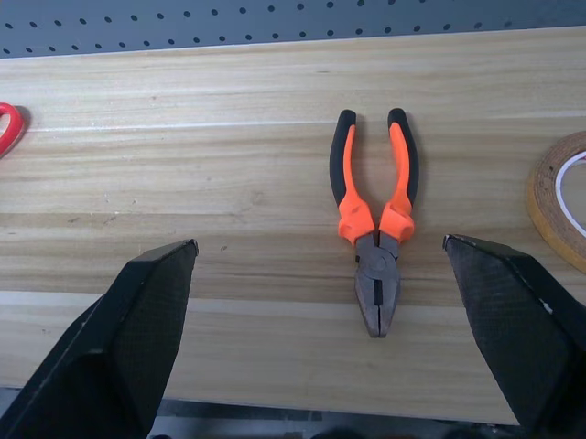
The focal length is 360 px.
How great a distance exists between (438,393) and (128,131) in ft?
0.887

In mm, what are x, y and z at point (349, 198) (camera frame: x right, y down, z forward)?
(35, -12, 206)

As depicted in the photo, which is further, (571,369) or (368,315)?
(368,315)

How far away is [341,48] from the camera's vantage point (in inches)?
11.82

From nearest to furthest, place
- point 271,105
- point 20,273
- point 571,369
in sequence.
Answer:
point 571,369 → point 20,273 → point 271,105

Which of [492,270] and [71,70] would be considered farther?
[71,70]

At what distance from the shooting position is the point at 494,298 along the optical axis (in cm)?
7.8

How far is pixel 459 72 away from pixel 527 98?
0.169 feet

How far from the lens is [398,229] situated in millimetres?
193

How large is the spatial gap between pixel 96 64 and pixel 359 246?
0.294m

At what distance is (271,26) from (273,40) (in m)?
0.013

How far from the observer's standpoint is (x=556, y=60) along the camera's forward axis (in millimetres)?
266

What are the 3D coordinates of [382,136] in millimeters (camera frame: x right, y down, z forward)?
(65, -57, 247)

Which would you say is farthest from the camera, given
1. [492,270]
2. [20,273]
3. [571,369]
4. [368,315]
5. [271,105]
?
[271,105]

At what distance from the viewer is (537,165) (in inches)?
8.32

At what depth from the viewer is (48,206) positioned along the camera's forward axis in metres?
0.248

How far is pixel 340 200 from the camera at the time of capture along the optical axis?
20.8 cm

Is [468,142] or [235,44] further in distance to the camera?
[235,44]

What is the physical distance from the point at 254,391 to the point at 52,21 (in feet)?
1.136

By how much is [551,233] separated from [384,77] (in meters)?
0.161

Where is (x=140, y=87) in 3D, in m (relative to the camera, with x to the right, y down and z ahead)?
(-0.126, -0.112, 0.301)

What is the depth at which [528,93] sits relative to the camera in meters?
0.253

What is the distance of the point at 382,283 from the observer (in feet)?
0.590
